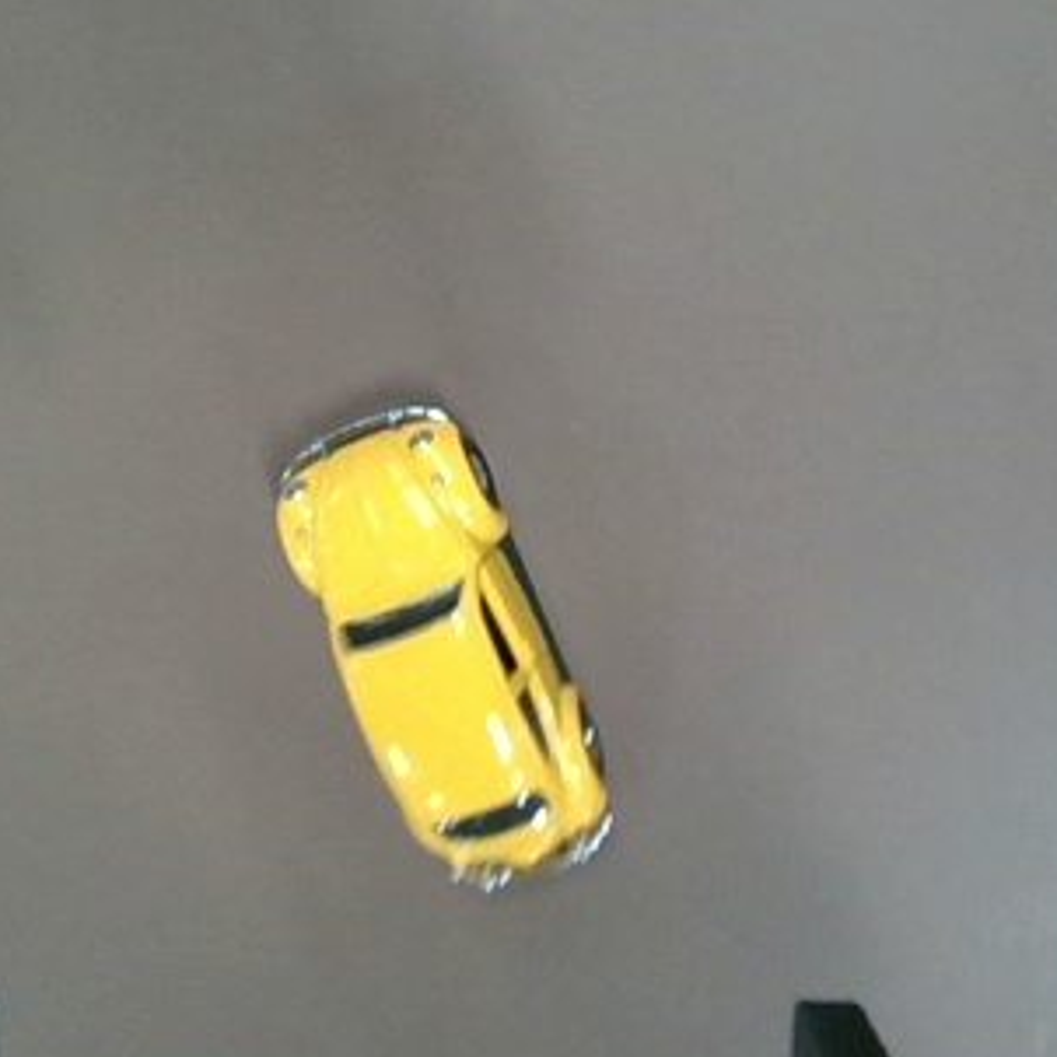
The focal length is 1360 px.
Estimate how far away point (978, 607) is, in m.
0.304
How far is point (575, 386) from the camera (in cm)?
30.5
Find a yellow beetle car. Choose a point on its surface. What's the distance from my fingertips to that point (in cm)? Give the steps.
Where the fingertips would meet: pixel (405, 1027), depth ≈ 16.4 cm
Yellow beetle car: pixel (474, 719), depth ≈ 28.9 cm
Forward = object depth − fingertip depth = 28.9 − 16.4 = 12.5 cm
Right of the fingertips ≈ 0.6 cm
Down from the fingertips ≈ -2.0 cm
Total distance = √(forward² + right² + down²) = √(12.5² + 0.6² + (-2.0)²) = 12.7 cm
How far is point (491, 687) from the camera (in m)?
0.288
